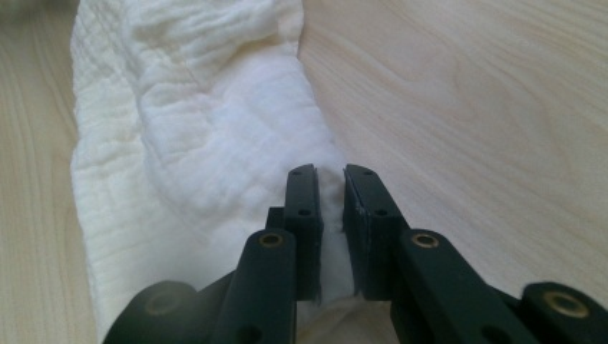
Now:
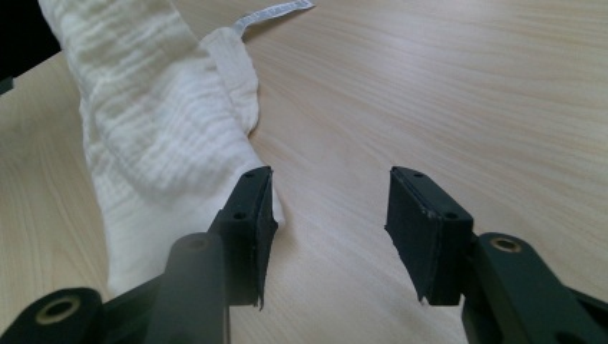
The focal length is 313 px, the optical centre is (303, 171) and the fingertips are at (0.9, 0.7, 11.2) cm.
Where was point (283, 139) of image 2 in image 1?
[358, 42]
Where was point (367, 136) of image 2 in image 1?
[488, 51]
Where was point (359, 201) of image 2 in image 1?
[477, 141]
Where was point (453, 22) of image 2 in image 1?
out of view
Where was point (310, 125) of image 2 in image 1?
[399, 26]
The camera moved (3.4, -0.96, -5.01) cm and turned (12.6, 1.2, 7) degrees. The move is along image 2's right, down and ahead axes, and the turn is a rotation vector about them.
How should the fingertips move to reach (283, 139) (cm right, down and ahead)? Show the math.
Same point in image 1: (358, 42)
Lens distortion: small
Without the rotation = (358, 42) rotated by (-12.6, -1.2, -7) degrees = (337, 112)
Shift in x = 337 - 283 = 54 px
Pixels from centre = 337 - 303 = 34 px
Depth = (focal length · move right - pixels from centre · move ahead) / shift = (313 · 3.4 - 34 · (-5.01)) / 54 = (1064.2 - (-170.34)) / 54 = 1234.54 / 54 = 22.9 cm
Right of the camera = (x - centre x) · depth / focal length = (283 - 303) · 22.9 / 313 = -1.5 cm
Down from the camera = (y - centre y) · depth / focal length = (139 - 171) · 22.9 / 313 = -2.3 cm
Offset = (right, down, depth) - fingertips = (-1.5, -2.3, 22.9) - (0.9, 0.7, 11.2) = (-2.4, -3.0, 11.7) cm
Would the fingertips close on that exact spot? no
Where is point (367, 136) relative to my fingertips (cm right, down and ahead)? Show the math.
Same point in image 1: (488, 51)
Lens distortion: small
Without the rotation = (488, 51) rotated by (-12.6, -1.2, -7) degrees = (457, 106)
Shift in x = 457 - 367 = 90 px
Pixels from centre = 457 - 303 = 154 px
Depth = (focal length · move right - pixels from centre · move ahead) / shift = (313 · 3.4 - 154 · (-5.01)) / 90 = (1064.2 - (-771.54)) / 90 = 1835.74 / 90 = 20.4 cm
Right of the camera = (x - centre x) · depth / focal length = (367 - 303) · 20.4 / 313 = 4.2 cm
Down from the camera = (y - centre y) · depth / focal length = (136 - 171) · 20.4 / 313 = -2.3 cm
Offset = (right, down, depth) - fingertips = (4.2, -2.3, 20.4) - (0.9, 0.7, 11.2) = (3.3, -3.0, 9.2) cm
Would the fingertips close on that exact spot? no
